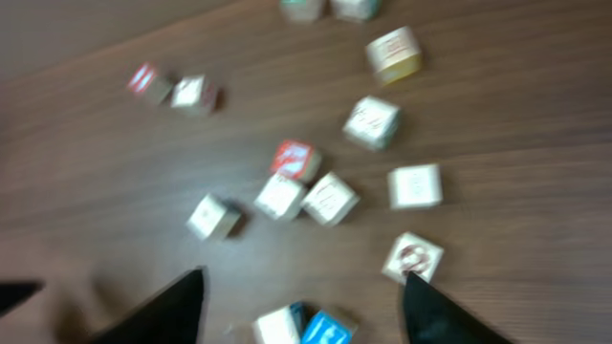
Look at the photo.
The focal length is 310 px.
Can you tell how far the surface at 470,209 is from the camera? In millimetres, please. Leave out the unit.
244
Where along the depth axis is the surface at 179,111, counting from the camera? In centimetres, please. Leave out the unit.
36.8
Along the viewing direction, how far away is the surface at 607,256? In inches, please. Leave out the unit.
8.3
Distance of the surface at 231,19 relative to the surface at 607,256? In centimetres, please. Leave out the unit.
41.2
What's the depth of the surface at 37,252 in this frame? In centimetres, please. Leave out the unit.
40.0
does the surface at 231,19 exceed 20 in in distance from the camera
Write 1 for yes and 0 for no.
0
